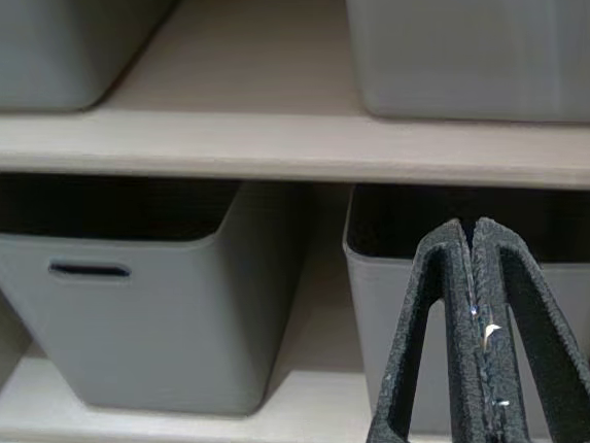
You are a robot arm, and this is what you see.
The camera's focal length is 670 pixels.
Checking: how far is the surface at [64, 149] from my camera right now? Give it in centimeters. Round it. 57
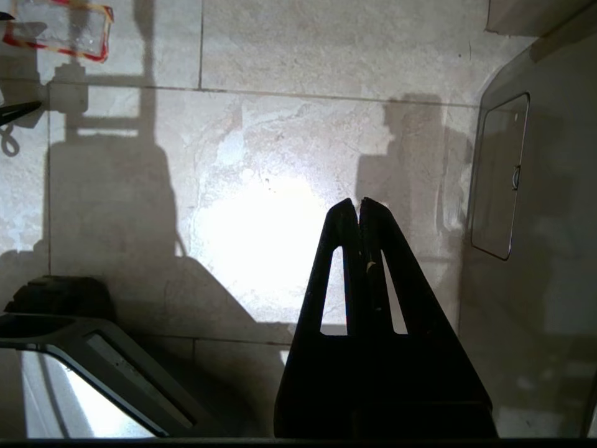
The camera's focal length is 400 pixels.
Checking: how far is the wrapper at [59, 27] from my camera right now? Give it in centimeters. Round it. 52
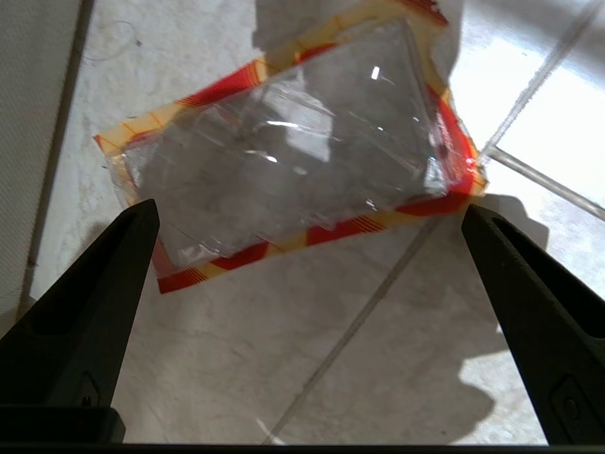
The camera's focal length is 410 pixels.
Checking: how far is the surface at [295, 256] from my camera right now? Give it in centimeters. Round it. 15
